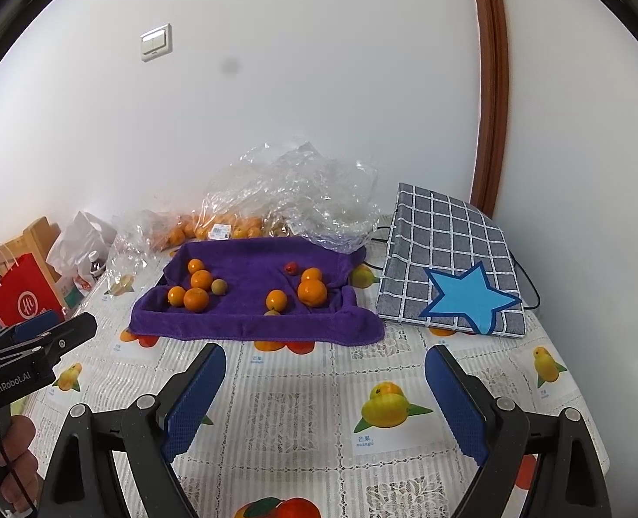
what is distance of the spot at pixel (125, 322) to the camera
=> It's 15.0 inches away.
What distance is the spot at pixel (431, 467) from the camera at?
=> I'd say 7.5 inches.
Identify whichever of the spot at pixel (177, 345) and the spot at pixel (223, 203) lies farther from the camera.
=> I think the spot at pixel (223, 203).
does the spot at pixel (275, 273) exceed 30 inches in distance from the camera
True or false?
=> false
